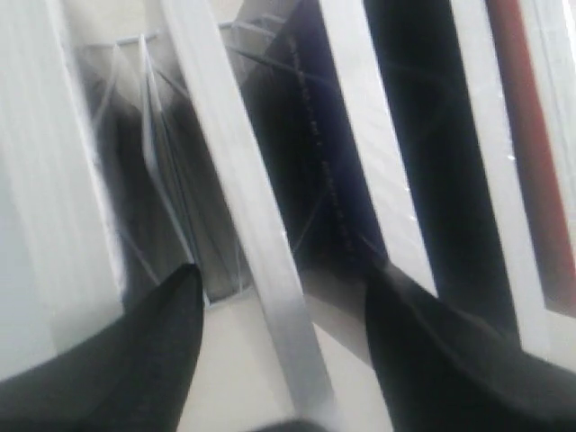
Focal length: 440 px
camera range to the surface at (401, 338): 3.7 inches.
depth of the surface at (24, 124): 3.7 inches.
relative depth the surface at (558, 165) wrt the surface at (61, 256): 1.2 inches.
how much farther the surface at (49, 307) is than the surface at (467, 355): 0.9 inches.
